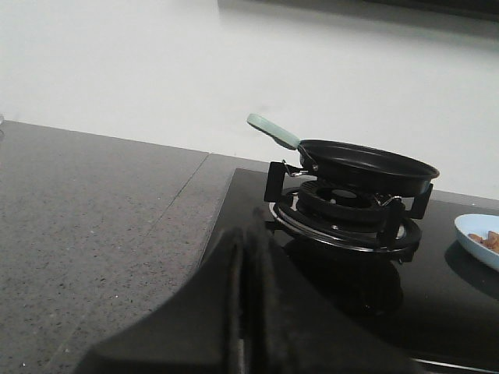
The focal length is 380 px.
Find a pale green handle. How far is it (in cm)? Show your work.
Location: (272, 131)
Edges: (247, 116), (298, 146)
Span in the image = √((298 - 247)² + (146 - 116)²) = 59 px
Actual span ≈ 6.3 cm
Depth = focal length · actual span / span in the image = 380 · 6.3 / 59 = 40.6 cm
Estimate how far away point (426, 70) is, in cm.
68.6
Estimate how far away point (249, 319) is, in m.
0.09
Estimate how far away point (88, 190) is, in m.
0.47
